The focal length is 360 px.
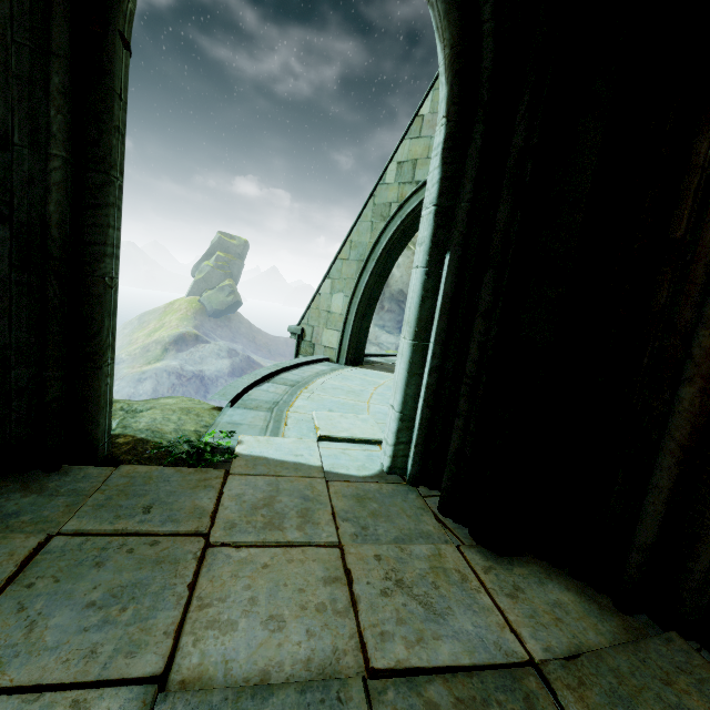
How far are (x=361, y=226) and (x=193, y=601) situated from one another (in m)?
7.45

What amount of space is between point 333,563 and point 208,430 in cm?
213

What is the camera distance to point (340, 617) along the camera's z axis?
5.72ft

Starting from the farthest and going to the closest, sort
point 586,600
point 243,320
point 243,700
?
1. point 243,320
2. point 586,600
3. point 243,700

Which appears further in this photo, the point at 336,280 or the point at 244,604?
the point at 336,280

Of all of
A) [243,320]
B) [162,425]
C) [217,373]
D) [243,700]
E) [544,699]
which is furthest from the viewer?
[243,320]

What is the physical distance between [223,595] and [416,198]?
7137mm

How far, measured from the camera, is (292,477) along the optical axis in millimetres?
2932

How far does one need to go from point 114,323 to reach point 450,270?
2715mm

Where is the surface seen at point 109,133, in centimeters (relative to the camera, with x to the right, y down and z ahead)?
(-168, -151, 243)

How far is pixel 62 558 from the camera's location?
5.94ft

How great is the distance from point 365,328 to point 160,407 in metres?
5.06

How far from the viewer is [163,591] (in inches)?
67.4

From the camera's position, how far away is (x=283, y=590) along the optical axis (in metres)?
1.85

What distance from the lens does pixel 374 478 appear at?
10.4 feet

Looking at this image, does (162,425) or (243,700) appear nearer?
(243,700)

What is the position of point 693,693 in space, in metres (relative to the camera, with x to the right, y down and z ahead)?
(1.43, 1.43, 1.50)

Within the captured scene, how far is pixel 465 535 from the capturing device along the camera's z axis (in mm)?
2562

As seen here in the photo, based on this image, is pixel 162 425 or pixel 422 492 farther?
pixel 162 425

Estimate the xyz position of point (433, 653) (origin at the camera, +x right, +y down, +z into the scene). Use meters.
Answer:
(0.35, 1.35, 1.61)

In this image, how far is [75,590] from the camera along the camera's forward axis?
165 centimetres

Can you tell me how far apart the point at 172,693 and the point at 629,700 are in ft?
5.99

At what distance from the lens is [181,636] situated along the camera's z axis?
1535mm
